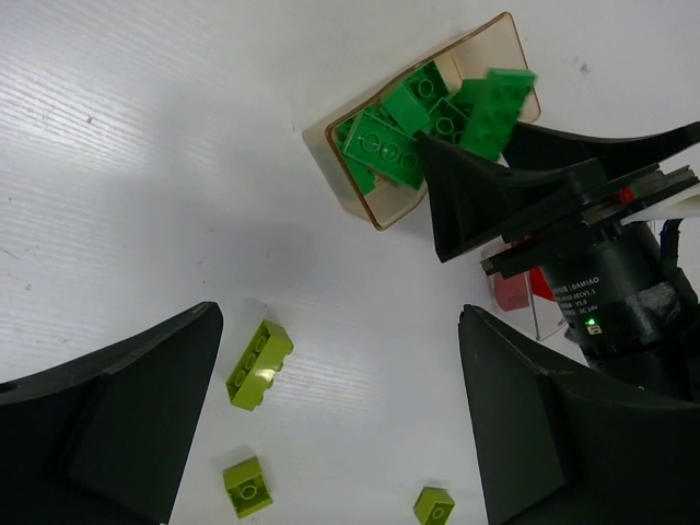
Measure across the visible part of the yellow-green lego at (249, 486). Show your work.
Physical size ≈ 3.1 cm
Edges: (228, 496), (263, 481)
Apparent size = √((263 - 228)² + (496 - 481)²) = 38 px
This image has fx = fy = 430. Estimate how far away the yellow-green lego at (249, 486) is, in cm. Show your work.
Depth = focal length × physical size / apparent size = 430 × 3.1 / 38 = 35.1 cm
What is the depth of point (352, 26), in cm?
31.7
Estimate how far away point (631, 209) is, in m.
0.188
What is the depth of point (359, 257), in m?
0.370
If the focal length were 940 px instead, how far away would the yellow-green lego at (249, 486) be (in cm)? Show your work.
Depth = focal length × physical size / apparent size = 940 × 3.1 / 38 = 76.7 cm
